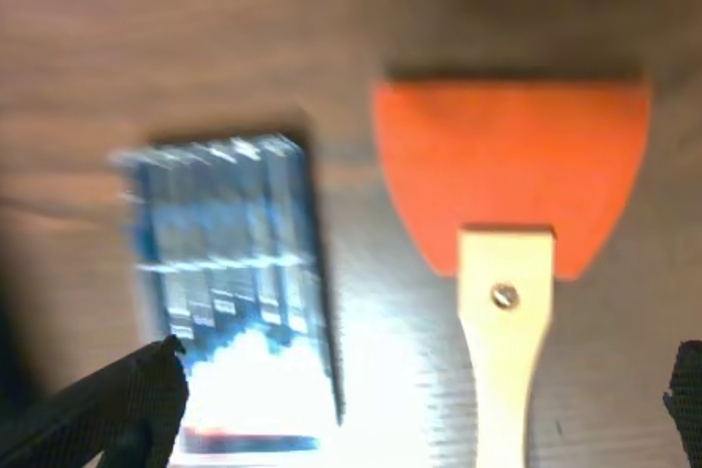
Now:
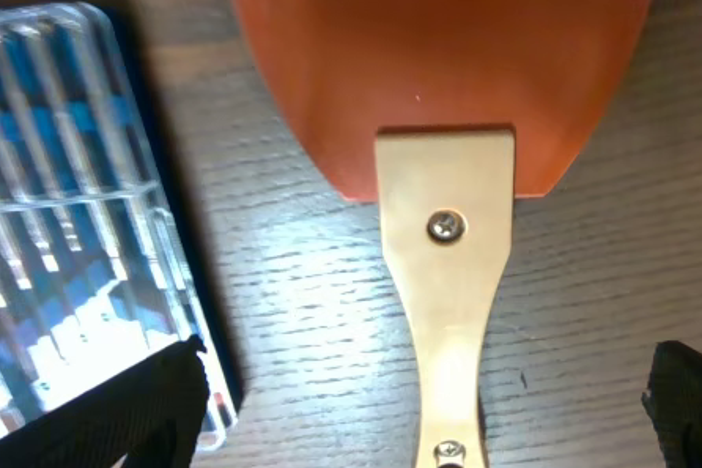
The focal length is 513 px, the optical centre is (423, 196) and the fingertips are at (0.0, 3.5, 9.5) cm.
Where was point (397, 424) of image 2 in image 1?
[457, 463]
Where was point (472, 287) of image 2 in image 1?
[522, 344]
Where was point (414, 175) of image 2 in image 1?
[484, 256]
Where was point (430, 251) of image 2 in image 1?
[493, 314]
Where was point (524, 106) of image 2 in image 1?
[561, 212]
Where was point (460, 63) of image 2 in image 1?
[518, 184]
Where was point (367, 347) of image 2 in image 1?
[439, 392]
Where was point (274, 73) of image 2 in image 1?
[397, 184]
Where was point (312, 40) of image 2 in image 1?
[423, 165]
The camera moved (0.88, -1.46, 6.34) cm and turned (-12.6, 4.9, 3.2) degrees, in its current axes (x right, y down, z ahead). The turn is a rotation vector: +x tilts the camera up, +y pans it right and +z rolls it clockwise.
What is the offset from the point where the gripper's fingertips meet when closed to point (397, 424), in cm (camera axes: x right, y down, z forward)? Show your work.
Same point in image 1: (457, 463)
Lens distortion: small
Corrected for the turn = (457, 463) rotated by (12.6, -4.9, -3.2) degrees = (423, 331)
Shift in y = 331 − 424 = -93 px
Pixels from centre = 331 − 196 = 135 px
Depth = (focal length × move down − pixels from centre × move ahead) ÷ shift = (513 × (-1.46) − 135 × 6.34) ÷ (-93) = (-748.98 − 855.9) ÷ (-93) = -1604.88 ÷ (-93) = 17.3 cm
Right of the camera = (x − centre x) × depth ÷ focal length = (397 − 423) × 17.3 ÷ 513 = -0.9 cm
Down from the camera = (y − centre y) × depth ÷ focal length = (424 − 196) × 17.3 ÷ 513 = 7.7 cm
Offset = (right, down, depth) − fingertips = (-0.9, 7.7, 17.3) − (0.0, 3.5, 9.5) = (-0.9, 4.2, 7.8) cm
Would the fingertips close on that exact spot? no
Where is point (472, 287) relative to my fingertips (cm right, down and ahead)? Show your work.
Same point in image 1: (522, 344)
Lens distortion: small
Corrected for the turn = (522, 344) rotated by (12.6, -4.9, -3.2) degrees = (479, 222)
Shift in y = 222 − 287 = -65 px
Pixels from centre = 222 − 196 = 26 px
Depth = (focal length × move down − pixels from centre × move ahead) ÷ shift = (513 × (-1.46) − 26 × 6.34) ÷ (-65) = (-748.98 − 164.84) ÷ (-65) = -913.82 ÷ (-65) = 14.1 cm
Right of the camera = (x − centre x) × depth ÷ focal length = (472 − 423) × 14.1 ÷ 513 = 1.3 cm
Down from the camera = (y − centre y) × depth ÷ focal length = (287 − 196) × 14.1 ÷ 513 = 2.5 cm
Offset = (right, down, depth) − fingertips = (1.3, 2.5, 14.1) − (0.0, 3.5, 9.5) = (1.3, -1.0, 4.6) cm
Would the fingertips close on that exact spot? no
